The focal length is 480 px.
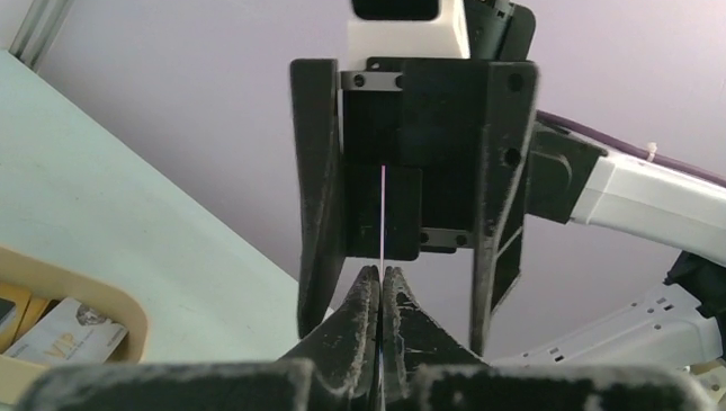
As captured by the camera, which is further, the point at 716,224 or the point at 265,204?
the point at 265,204

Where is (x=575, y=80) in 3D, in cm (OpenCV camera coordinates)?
(29.2, -17.1, 65.1)

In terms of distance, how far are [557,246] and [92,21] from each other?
30.01 inches

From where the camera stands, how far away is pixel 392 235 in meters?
0.241

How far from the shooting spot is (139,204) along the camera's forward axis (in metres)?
0.607

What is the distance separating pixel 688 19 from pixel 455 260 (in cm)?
44.9

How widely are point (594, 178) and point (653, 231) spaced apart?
0.242ft

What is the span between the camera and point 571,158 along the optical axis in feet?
1.011

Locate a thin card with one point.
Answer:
(383, 217)

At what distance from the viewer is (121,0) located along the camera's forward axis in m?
0.726

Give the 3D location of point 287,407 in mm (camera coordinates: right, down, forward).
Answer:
(-5, 13, 32)

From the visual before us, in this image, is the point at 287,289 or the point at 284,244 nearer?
the point at 287,289

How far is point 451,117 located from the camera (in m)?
0.219

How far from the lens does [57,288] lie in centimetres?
38.8

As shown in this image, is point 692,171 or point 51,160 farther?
point 51,160

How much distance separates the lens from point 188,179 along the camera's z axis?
2.508 ft

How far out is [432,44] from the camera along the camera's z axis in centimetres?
22.3

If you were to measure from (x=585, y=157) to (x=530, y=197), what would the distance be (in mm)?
46
